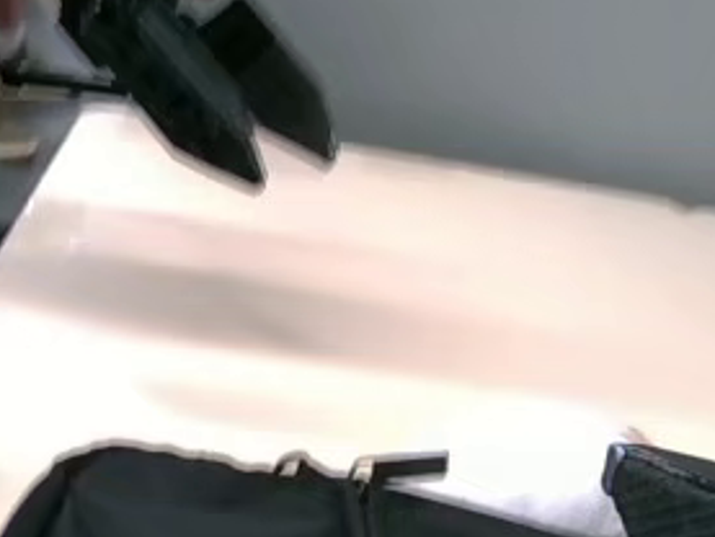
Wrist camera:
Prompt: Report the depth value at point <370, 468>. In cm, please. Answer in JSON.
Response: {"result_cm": 35.3}

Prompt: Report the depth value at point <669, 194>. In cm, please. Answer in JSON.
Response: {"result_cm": 73.1}

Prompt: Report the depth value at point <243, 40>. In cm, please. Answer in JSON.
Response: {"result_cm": 40.2}

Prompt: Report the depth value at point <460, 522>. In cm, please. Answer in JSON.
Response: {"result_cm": 32.9}

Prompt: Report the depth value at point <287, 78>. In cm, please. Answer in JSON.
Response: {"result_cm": 41.2}

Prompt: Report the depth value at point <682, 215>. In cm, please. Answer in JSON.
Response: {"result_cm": 67.9}

